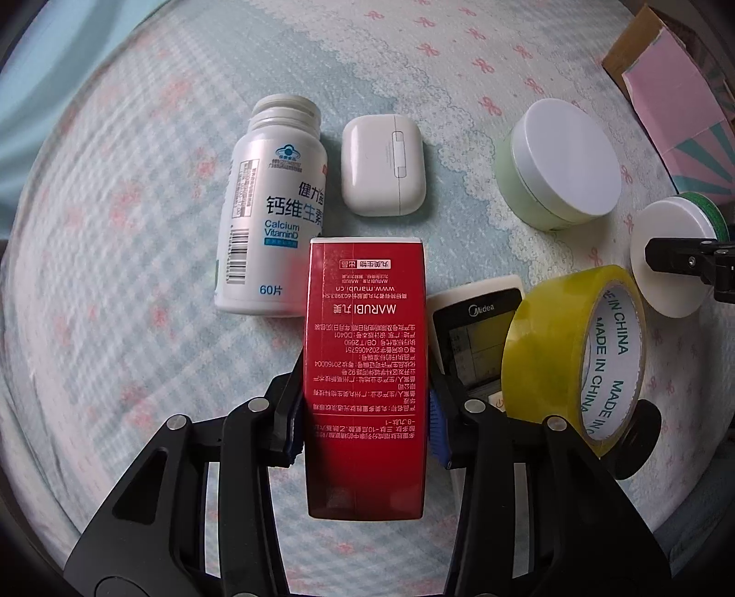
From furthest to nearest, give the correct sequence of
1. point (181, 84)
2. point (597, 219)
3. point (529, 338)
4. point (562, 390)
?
point (181, 84) > point (597, 219) > point (529, 338) > point (562, 390)

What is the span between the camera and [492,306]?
127mm

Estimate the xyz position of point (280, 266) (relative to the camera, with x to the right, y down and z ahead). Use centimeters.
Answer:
(-3.4, -0.6, 10.7)

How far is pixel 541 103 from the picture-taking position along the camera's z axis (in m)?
0.105

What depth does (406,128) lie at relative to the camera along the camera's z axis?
0.132 metres

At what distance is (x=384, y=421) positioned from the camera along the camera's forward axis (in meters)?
0.083

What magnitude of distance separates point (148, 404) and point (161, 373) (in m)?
0.037

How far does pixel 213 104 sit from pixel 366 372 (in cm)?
20.7

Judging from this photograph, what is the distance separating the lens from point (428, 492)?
0.134m

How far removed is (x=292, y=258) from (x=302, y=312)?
0.023m

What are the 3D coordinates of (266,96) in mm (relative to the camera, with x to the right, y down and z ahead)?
(-69, -124, 152)

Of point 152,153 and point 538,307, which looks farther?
point 152,153

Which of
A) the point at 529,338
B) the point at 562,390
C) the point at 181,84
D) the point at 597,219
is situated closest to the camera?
the point at 562,390

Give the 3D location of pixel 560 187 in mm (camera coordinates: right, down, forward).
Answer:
(89, -43, 104)

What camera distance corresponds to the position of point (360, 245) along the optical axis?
98 millimetres

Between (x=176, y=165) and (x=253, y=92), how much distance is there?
0.075m

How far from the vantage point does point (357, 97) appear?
0.149 m

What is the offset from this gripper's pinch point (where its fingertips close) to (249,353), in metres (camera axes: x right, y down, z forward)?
(-0.066, 0.006, 0.015)

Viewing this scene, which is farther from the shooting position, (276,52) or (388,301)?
(276,52)

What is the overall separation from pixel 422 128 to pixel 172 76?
238 millimetres

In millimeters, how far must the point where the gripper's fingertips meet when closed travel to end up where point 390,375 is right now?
44

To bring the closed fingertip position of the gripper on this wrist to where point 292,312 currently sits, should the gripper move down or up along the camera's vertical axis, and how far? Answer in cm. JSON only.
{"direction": "up", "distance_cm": 2.2}

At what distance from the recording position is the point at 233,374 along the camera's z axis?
14.5cm

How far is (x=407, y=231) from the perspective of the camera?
146mm

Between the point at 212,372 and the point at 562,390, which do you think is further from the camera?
the point at 212,372

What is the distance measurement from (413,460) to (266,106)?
0.165 m

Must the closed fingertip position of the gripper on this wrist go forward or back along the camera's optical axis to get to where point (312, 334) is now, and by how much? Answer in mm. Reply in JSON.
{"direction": "back", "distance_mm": 40}
